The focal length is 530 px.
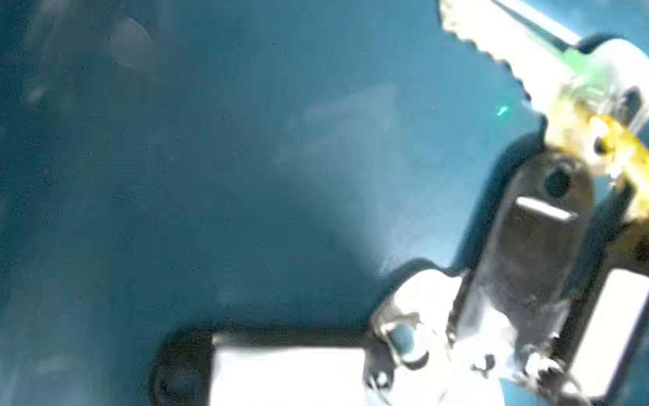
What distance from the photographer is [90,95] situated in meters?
0.089

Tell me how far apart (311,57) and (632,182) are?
7.4 cm

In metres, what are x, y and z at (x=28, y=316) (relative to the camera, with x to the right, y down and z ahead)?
(-0.053, 0.019, 0.097)

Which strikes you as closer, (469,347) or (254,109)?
(254,109)

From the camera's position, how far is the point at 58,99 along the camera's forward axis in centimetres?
8.8

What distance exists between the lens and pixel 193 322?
0.103m

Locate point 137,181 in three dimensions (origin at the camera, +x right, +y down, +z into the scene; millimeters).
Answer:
(-32, -4, 93)

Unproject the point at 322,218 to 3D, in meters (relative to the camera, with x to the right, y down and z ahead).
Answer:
(0.000, 0.003, 0.104)

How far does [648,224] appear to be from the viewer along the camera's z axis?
11.7cm

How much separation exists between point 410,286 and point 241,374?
38mm

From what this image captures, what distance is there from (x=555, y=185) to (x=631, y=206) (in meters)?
0.021

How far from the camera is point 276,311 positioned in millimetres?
106

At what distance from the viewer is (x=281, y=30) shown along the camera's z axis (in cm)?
9.2

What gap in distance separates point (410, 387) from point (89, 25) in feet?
0.298

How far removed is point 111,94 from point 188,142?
0.014 meters

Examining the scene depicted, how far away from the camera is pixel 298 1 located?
0.299 ft

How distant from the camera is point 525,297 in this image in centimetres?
11.5

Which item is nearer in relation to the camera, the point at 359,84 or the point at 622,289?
the point at 359,84

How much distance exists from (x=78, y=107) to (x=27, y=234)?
0.023m

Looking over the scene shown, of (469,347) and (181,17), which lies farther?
(469,347)

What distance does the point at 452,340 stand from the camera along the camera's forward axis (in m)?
0.116
